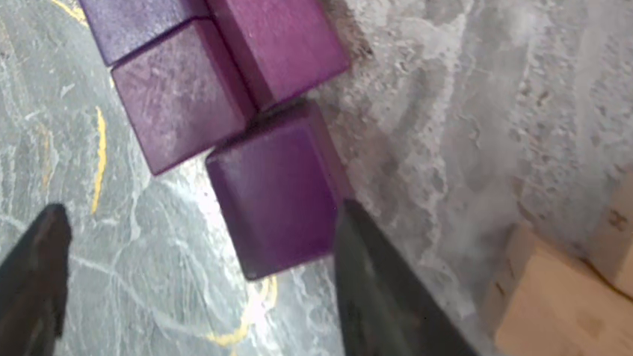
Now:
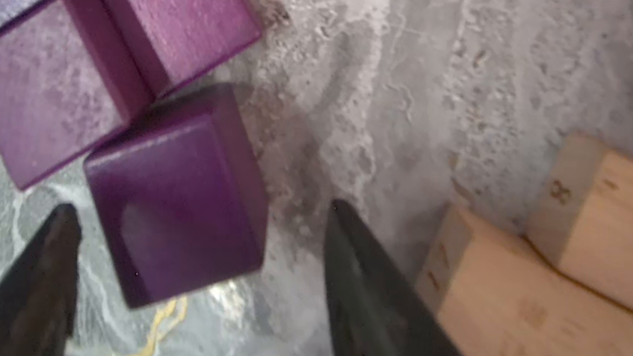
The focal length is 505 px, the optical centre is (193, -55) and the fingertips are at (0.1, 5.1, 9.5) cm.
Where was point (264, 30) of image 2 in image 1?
[351, 62]
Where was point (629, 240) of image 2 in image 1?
out of view
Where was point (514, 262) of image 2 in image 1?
[574, 278]
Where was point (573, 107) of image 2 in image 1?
[631, 146]
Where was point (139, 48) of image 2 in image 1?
[248, 69]
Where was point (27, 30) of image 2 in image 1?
[165, 48]
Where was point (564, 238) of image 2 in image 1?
[620, 259]
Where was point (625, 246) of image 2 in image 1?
out of view
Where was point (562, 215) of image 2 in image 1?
[618, 239]
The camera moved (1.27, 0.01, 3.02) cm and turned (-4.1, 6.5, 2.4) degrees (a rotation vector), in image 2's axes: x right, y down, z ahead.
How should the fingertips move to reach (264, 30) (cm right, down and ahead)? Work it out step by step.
Same point in image 1: (351, 62)
Lens distortion: small
Without the rotation = (351, 62) rotated by (4.1, -6.5, -2.4) degrees = (292, 16)
Parallax in x = 292 − 264 = 28 px
Pixels from centre = 292 − 193 = 99 px
Depth = (focal length × move right − pixels from centre × move ahead) / parallax = (505 × 1.27 − 99 × 3.02) / 28 = (641.35 − 298.98) / 28 = 342.37 / 28 = 12.2 cm
Right of the camera ≈ 1.7 cm
Down from the camera ≈ 1.9 cm
Offset = (right, down, depth) − fingertips = (1.7, 1.9, 12.2) − (0.1, 5.1, 9.5) = (1.6, -3.2, 2.7) cm
Is that point where the fingertips would close? no
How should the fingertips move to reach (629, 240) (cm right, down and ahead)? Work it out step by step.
Same point in image 1: out of view, so can't triangulate
Estimated depth ≈ 9.8 cm
Right of the camera ≈ 8.5 cm
Down from the camera ≈ 5.4 cm
Offset = (right, down, depth) − fingertips = (8.5, 5.4, 9.8) − (0.1, 5.1, 9.5) = (8.4, 0.3, 0.3) cm
Is that point where the fingertips would close? no
